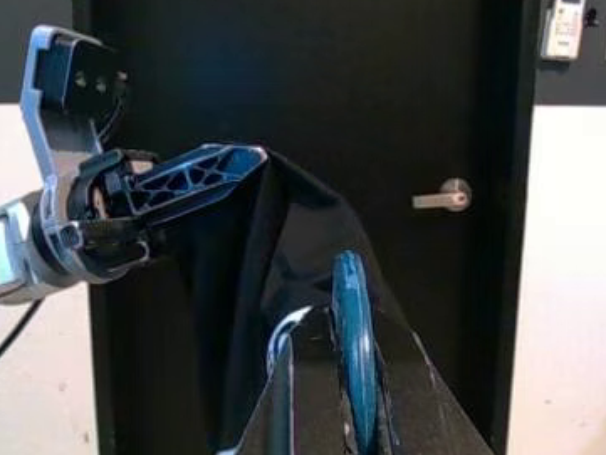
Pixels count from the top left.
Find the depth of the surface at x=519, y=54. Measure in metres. 1.123 metres.
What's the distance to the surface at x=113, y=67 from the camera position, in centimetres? The camera is 39.3 centimetres from the surface at x=113, y=67.
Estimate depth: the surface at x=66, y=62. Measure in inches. 14.2 inches.
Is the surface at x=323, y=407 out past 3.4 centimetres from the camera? Yep.
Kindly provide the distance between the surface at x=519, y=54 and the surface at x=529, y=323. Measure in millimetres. Close to 475 millimetres.
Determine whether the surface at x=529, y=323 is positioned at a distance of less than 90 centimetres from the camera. Nope.
